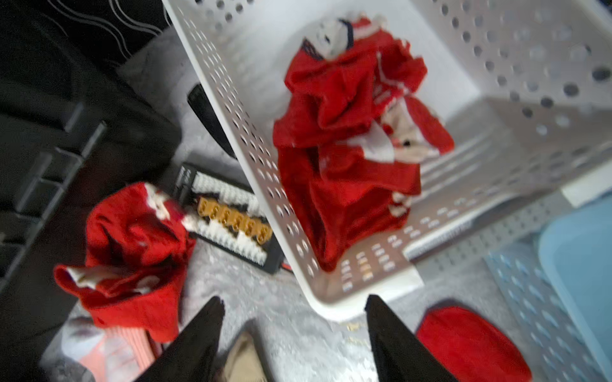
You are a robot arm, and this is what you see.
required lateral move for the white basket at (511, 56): Right
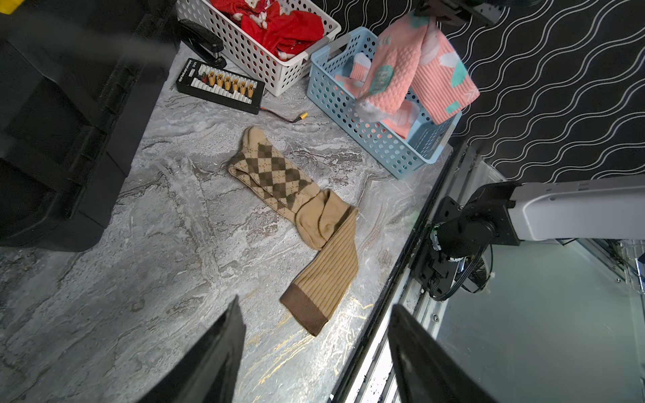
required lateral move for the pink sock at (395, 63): Right
